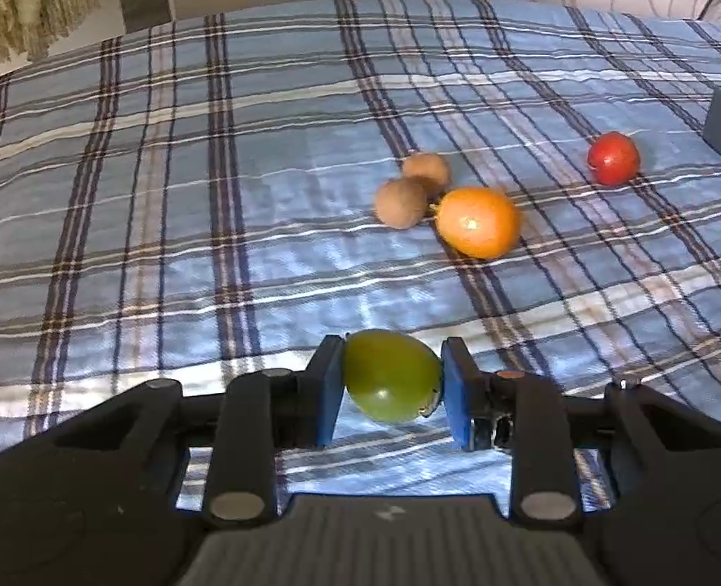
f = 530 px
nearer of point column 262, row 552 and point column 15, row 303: point column 262, row 552
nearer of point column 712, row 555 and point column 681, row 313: point column 712, row 555
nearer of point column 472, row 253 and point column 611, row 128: point column 472, row 253
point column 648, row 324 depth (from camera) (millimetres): 208
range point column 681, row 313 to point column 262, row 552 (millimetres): 221
